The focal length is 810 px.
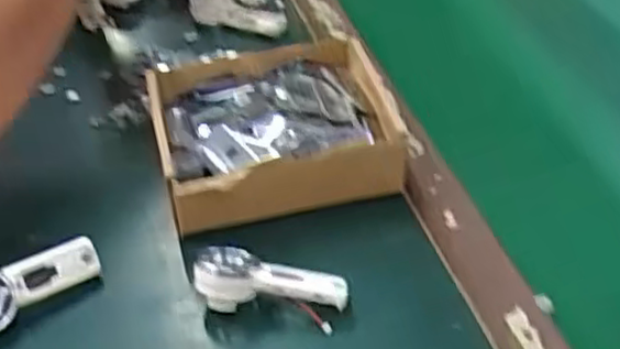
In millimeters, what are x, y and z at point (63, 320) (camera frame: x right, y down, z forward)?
(-152, 90, 497)

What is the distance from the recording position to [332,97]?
1.980ft

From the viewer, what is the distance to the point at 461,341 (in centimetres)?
48.3

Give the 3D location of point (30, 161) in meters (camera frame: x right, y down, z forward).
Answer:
(-0.224, -0.010, 0.657)

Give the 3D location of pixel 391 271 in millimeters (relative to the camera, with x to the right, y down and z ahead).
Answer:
(53, 63, 523)

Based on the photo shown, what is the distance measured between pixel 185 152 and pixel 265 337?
137 millimetres

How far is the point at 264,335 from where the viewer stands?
0.495 metres

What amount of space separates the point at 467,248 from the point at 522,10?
0.683 meters

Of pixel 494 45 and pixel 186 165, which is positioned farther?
pixel 494 45

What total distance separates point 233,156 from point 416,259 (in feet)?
0.453

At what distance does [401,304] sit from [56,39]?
0.427 meters

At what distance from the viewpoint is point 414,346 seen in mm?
486

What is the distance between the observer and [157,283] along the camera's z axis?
526 mm

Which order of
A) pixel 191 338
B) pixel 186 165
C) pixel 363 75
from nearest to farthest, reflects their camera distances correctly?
pixel 191 338, pixel 186 165, pixel 363 75

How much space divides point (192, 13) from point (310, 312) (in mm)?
379

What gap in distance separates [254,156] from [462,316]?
0.170m

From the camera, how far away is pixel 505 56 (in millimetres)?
1194

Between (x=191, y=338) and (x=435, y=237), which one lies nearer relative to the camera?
(x=191, y=338)

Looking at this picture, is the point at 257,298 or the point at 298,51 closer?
the point at 257,298

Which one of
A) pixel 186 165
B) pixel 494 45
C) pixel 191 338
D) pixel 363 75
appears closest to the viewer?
pixel 191 338

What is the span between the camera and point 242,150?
54.0 centimetres

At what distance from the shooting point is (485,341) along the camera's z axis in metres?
0.479

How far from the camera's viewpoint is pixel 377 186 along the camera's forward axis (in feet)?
1.848
